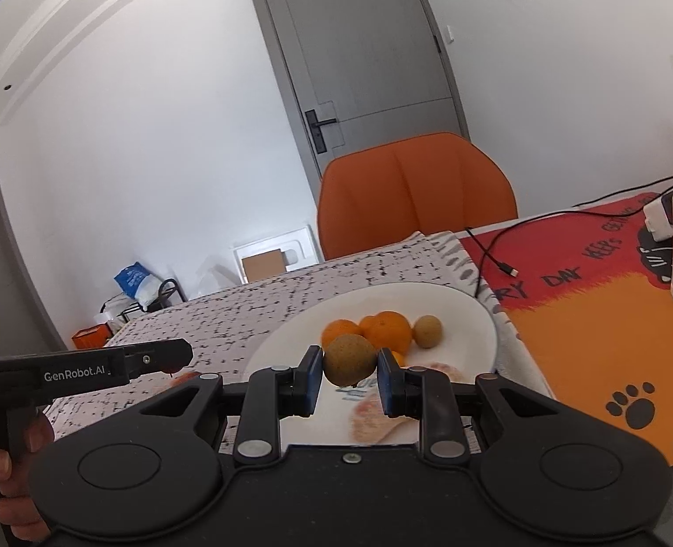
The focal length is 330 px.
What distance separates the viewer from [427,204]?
2.538ft

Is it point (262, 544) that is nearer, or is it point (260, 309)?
point (262, 544)

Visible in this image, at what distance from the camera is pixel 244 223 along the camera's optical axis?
179.2 centimetres

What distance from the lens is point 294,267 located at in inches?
72.24

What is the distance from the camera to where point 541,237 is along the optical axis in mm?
410

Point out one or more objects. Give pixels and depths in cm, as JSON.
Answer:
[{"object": "oranges", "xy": [389, 330], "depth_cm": 25.9}, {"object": "brown round fruit", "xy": [349, 359], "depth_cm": 12.3}]

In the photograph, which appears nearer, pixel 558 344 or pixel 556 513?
pixel 556 513

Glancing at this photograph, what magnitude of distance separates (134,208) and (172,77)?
832mm

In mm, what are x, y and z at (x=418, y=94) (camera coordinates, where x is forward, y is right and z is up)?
(1476, 410, 924)

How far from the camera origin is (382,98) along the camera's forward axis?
1496mm

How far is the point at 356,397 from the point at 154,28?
2197 mm

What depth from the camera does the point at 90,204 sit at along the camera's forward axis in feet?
5.720

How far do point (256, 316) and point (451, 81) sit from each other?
160.7 centimetres

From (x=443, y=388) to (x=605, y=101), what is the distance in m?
0.840

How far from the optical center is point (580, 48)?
48.2 centimetres

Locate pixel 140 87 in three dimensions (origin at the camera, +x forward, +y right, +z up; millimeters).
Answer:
(1468, -1186, 1104)

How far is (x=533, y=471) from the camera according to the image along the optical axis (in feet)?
0.142

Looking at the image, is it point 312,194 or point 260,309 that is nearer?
point 260,309
